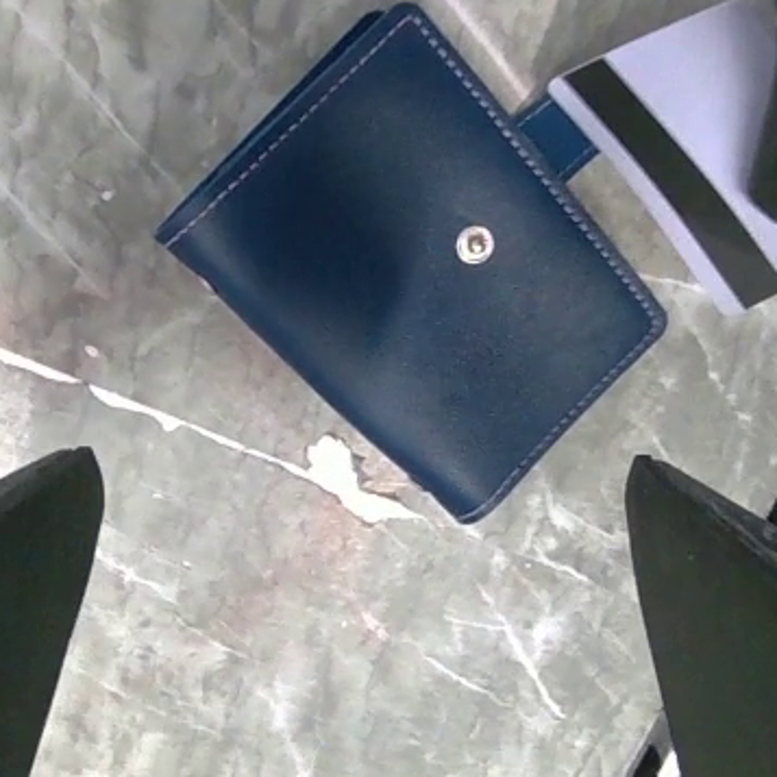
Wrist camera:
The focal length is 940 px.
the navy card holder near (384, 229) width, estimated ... 0.104 meters
